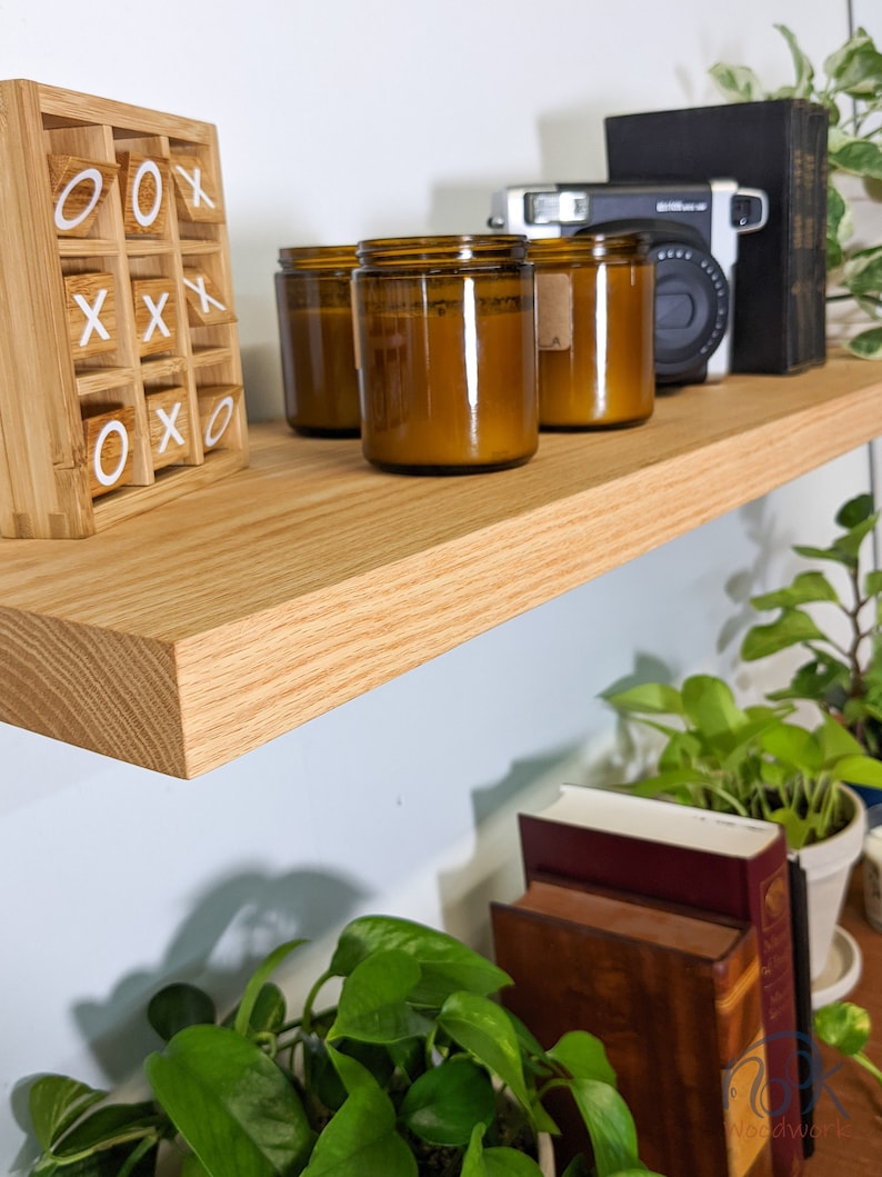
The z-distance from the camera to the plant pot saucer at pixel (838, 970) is 47.7 in.
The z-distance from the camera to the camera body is 38.1 in.
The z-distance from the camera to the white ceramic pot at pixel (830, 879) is 46.8 in.
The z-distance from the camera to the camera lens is 38.5 in.
